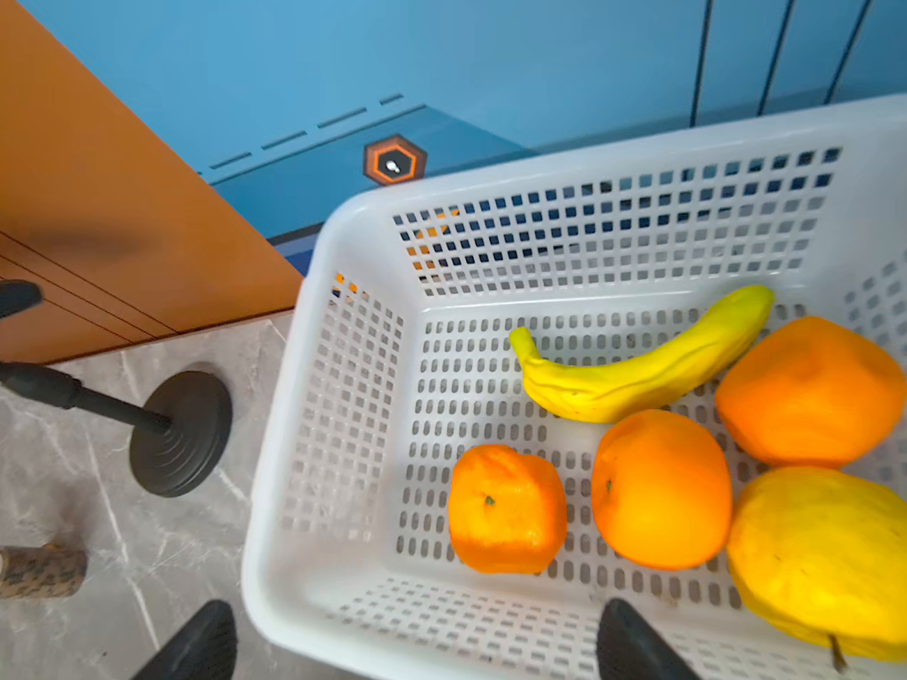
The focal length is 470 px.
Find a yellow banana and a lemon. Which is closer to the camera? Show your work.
Yellow banana: at (581, 393), depth ≈ 29.1 cm
Lemon: at (836, 561), depth ≈ 18.7 cm
Compare the depths: 18.7 < 29.1
Closer to the camera: lemon
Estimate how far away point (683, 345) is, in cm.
27.7
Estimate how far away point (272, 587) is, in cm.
25.2
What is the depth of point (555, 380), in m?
0.302
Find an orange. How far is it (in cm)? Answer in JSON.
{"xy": [660, 465], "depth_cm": 22.7}
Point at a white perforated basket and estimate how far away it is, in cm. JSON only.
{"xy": [878, 207], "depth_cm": 23.9}
